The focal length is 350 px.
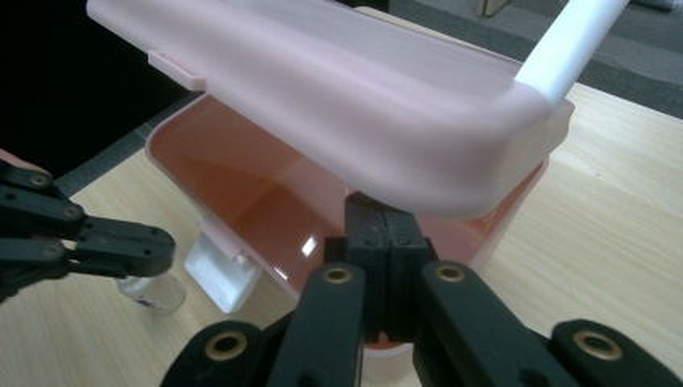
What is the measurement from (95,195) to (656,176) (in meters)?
0.559

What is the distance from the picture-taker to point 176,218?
1.156 feet

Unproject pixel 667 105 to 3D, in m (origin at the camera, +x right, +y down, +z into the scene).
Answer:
(1.080, -0.290, 1.151)

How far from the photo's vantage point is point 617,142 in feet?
1.117

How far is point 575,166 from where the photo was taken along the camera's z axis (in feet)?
1.080

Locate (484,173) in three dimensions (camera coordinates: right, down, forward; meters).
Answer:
(0.033, -0.005, 0.081)

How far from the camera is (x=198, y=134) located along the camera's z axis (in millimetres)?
265

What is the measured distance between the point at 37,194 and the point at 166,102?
1306mm

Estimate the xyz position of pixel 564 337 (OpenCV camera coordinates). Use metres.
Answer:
(0.036, 0.023, 0.056)

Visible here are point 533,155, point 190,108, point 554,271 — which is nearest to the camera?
point 533,155

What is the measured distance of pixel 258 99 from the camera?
10.7 centimetres

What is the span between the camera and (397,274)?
0.078 metres

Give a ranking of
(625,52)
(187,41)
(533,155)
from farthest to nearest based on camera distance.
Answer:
(625,52) > (187,41) > (533,155)

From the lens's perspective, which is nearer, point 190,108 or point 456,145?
point 456,145

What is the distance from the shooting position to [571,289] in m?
0.265

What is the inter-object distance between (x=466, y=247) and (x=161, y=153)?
0.245 metres

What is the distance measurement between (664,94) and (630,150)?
1.217m

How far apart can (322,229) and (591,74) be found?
1.417 m

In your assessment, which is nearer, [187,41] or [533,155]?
[533,155]

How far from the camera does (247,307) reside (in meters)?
0.290

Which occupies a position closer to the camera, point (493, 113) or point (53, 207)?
point (493, 113)

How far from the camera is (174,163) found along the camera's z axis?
255 mm

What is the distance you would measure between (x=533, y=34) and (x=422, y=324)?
173.4cm
